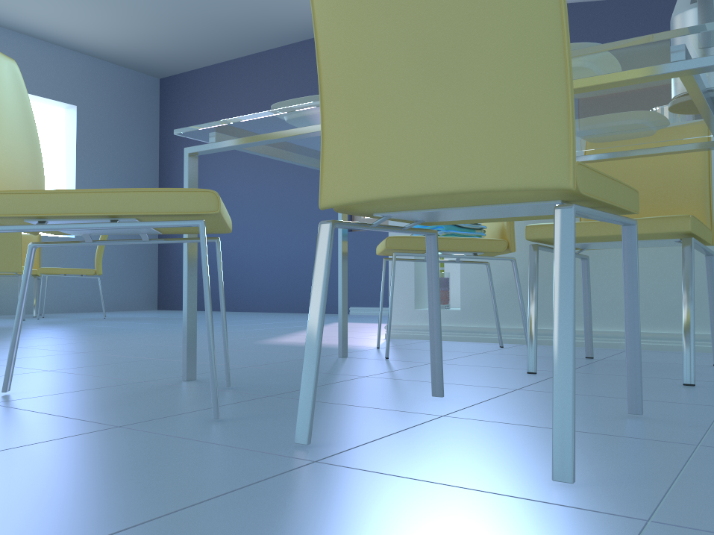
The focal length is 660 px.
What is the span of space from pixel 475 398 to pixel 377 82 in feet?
2.26

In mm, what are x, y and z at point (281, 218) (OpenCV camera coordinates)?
(-700, -458, 6158)

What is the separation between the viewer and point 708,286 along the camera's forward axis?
5.89ft

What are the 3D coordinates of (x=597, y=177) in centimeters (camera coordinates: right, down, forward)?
(31, -12, 86)

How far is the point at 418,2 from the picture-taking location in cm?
83

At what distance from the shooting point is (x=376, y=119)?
2.92 ft

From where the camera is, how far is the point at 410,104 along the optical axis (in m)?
0.86

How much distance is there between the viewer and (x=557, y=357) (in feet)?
2.43

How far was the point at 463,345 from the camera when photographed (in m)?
2.54

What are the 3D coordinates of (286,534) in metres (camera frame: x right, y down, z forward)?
(-0.06, 0.23, 0.58)

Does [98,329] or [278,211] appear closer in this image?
[98,329]

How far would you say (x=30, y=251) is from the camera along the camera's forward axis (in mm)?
1374

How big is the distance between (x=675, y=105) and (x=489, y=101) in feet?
2.29

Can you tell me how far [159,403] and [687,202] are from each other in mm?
1460

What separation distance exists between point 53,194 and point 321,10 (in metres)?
0.52

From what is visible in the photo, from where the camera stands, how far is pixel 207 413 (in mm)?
1150

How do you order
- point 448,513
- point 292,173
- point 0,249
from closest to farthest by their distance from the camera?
point 448,513
point 0,249
point 292,173

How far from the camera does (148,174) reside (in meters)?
7.04

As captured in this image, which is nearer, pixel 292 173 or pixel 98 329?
pixel 98 329

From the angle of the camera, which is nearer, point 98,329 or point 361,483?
point 361,483

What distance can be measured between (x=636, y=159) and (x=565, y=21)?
1.29 metres

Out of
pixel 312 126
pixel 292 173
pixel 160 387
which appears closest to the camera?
pixel 312 126

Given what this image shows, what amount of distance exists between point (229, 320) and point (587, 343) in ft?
10.1
